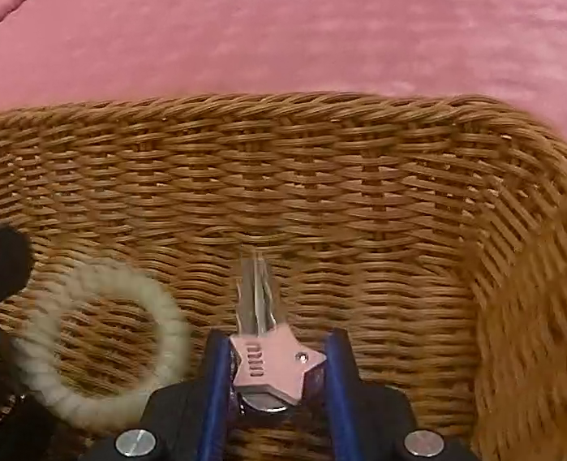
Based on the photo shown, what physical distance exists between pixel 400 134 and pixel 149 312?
0.355 feet

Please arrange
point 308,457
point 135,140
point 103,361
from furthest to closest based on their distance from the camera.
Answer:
1. point 135,140
2. point 103,361
3. point 308,457

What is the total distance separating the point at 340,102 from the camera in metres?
0.17

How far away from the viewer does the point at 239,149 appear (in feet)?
0.61

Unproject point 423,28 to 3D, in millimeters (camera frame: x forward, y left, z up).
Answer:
(323, -99, 143)

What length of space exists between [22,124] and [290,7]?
0.24 meters

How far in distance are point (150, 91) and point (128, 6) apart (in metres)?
0.18

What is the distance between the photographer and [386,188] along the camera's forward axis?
0.18 meters

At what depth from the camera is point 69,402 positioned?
142mm

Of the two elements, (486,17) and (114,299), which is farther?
(486,17)

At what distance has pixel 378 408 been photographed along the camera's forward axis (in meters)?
0.09

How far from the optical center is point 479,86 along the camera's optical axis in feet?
0.88

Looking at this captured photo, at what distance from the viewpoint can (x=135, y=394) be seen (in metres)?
0.15

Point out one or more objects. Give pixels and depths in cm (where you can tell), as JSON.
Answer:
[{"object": "cream coil hair tie", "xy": [110, 342]}, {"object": "wicker basket", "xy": [526, 204], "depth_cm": 14.8}, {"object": "pink star hair clip", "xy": [272, 364], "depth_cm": 12.7}]

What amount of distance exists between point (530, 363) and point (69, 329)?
0.16m

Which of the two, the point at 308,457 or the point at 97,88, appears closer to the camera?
the point at 308,457

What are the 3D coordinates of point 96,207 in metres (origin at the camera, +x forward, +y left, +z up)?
(0.216, 0.084, 0.010)

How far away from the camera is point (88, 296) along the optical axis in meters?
0.18
